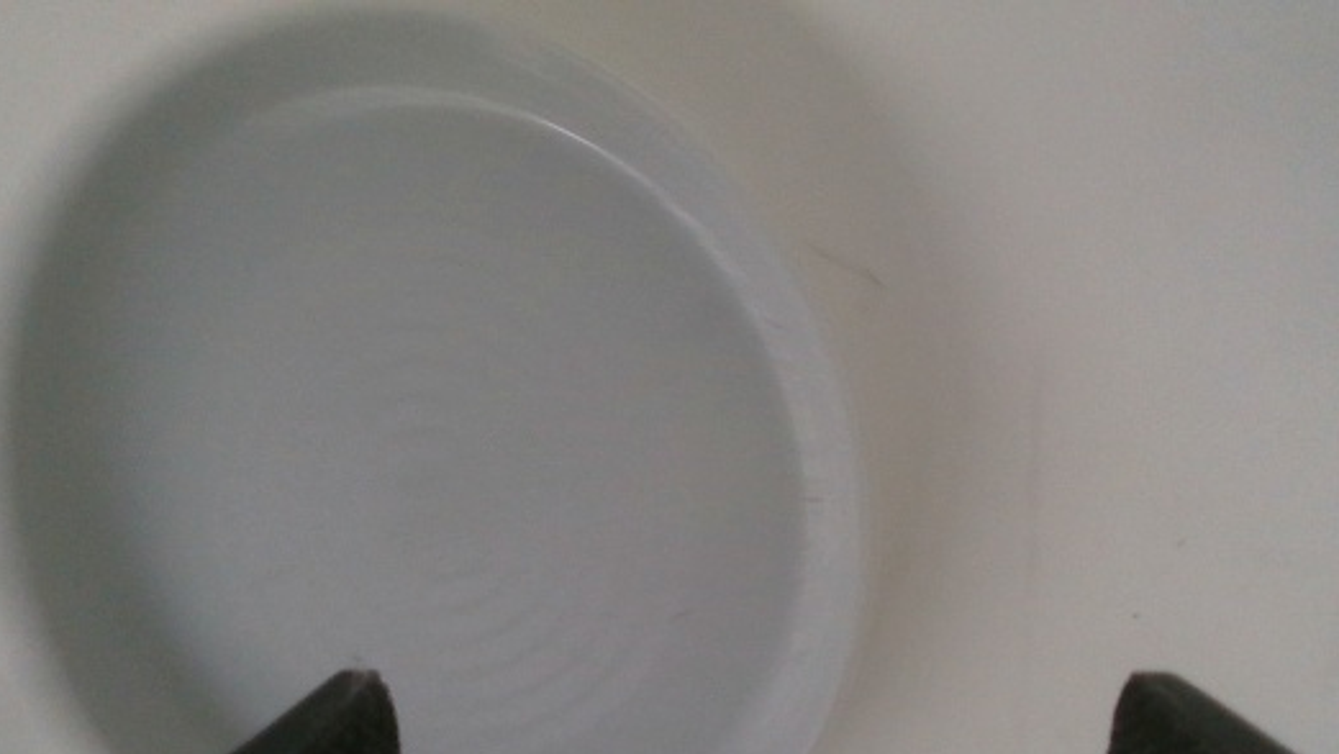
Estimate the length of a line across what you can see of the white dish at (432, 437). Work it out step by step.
Actual span ≈ 18.9 cm
Opposite edges: (39, 266), (843, 664)
Span in the image = √((843 − 39)² + (664 − 266)²) = 897 px
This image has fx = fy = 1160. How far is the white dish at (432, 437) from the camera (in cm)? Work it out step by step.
Distance = focal length × actual span / span in the image = 1160 × 18.9 / 897 = 24.4 cm
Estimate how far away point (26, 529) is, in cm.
24.9
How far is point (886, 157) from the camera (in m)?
0.208
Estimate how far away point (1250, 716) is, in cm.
20.7
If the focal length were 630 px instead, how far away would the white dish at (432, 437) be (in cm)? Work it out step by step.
Distance = focal length × actual span / span in the image = 630 × 18.9 / 897 = 13.3 cm
